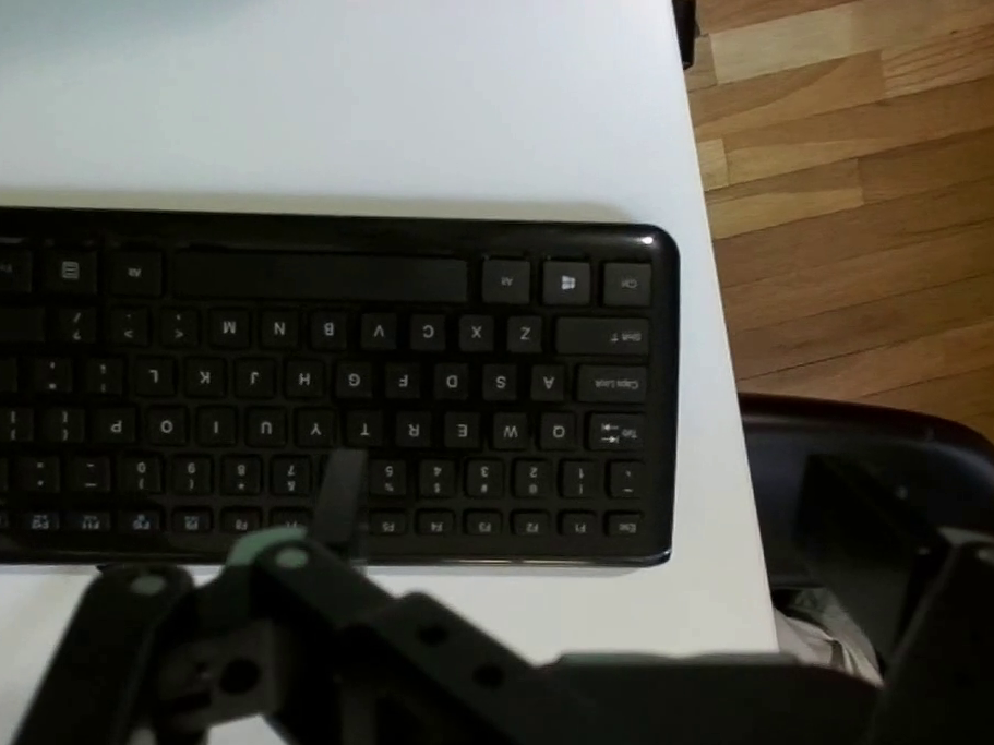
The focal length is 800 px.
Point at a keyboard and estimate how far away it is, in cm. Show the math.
Pixel: (50, 385)
Edge pixels: (196, 562), (201, 213)
Span in pixels = √((201 - 196)² + (562 - 213)²) = 349 px
Real span ≈ 13.6 cm
Distance = focal length · real span / span in pixels = 800 · 13.6 / 349 = 31.2 cm
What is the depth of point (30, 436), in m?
0.31
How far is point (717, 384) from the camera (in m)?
0.34
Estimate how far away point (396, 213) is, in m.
0.32
